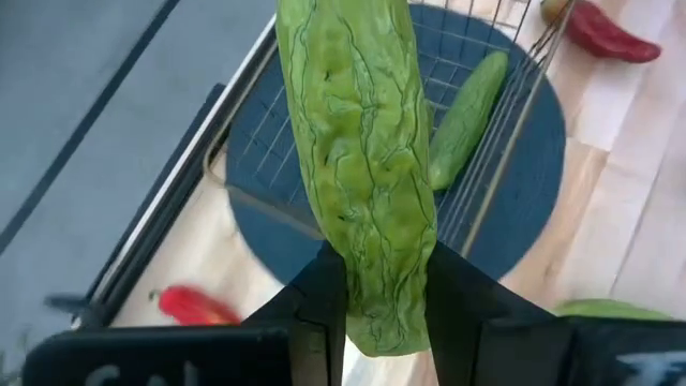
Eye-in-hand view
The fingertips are 25.9 cm off the table.
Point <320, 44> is 30.4 cm above the table.
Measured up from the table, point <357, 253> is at 27.9 cm.
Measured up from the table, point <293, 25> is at 30.5 cm.
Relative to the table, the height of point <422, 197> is 28.4 cm.
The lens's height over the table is 36.9 cm.
